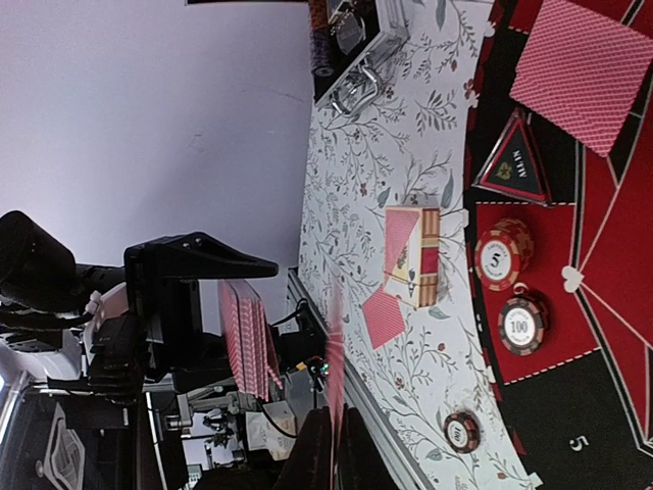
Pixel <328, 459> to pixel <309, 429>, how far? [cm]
1.2 centimeters

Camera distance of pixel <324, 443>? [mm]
73 millimeters

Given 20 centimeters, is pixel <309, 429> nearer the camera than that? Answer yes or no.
yes

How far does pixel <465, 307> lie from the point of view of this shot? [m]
0.273 meters

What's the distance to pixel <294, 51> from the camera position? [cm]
59.7 centimeters

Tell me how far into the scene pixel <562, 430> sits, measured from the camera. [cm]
17.1 centimeters

